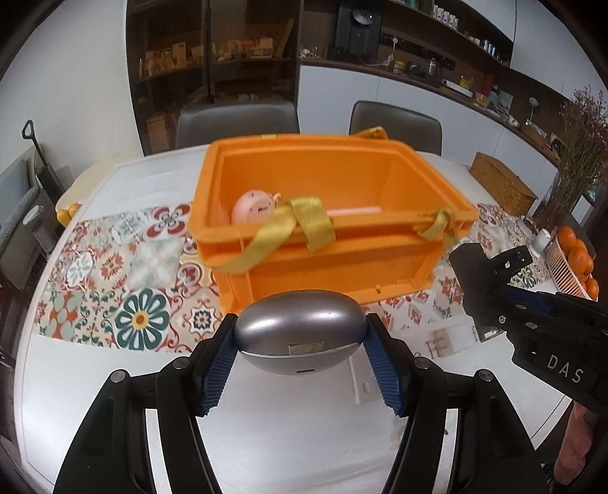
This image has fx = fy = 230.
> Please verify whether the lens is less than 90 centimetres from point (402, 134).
Yep
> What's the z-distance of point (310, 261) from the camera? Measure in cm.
Around 21.3 centimetres
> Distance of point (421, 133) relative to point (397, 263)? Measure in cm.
Around 70.0 centimetres
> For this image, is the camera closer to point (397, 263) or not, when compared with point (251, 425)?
Nope
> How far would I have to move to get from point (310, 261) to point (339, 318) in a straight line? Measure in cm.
Around 11.9 centimetres
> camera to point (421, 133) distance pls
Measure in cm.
Around 67.6 centimetres
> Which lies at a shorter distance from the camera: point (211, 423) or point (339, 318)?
Point (339, 318)
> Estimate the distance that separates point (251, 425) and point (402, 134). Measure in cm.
Around 87.7 centimetres
